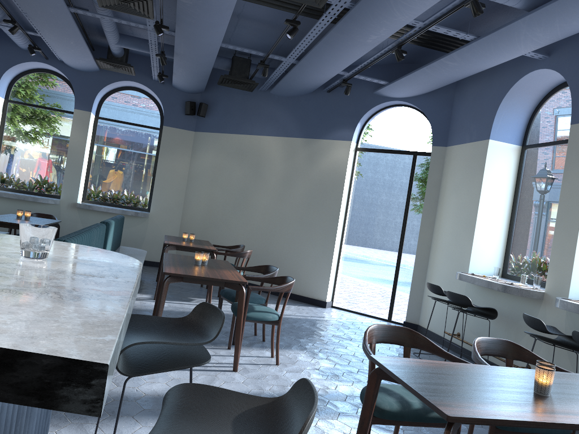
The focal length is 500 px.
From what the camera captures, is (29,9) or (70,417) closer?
(70,417)

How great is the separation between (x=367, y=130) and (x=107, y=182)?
16.9 ft

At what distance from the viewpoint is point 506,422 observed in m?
1.80

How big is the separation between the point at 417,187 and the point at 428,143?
0.68 meters

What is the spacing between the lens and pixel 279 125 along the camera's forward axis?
8.67m

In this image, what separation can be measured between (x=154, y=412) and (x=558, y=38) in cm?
474

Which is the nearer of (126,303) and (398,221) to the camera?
(126,303)

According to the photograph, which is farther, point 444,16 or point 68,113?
point 68,113

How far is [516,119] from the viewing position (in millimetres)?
6248

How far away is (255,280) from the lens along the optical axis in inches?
191

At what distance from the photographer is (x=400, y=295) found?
7.56 meters

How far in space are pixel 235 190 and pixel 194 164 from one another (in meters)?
1.13

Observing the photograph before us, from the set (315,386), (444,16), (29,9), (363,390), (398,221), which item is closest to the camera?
(363,390)

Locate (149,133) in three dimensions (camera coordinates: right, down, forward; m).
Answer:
(-2.77, -1.66, 9.93)

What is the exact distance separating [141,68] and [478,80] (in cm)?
601

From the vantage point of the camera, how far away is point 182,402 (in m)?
1.28

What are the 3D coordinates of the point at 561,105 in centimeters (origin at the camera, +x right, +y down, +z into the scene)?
(316, -129, 581)

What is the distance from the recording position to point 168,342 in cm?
173

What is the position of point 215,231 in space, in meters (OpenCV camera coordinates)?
(-1.35, 0.27, 9.20)

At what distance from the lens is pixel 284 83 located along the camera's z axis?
7971 millimetres

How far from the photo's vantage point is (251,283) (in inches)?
342

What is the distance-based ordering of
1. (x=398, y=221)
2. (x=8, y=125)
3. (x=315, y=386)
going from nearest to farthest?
(x=315, y=386) → (x=398, y=221) → (x=8, y=125)

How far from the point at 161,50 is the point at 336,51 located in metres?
2.78
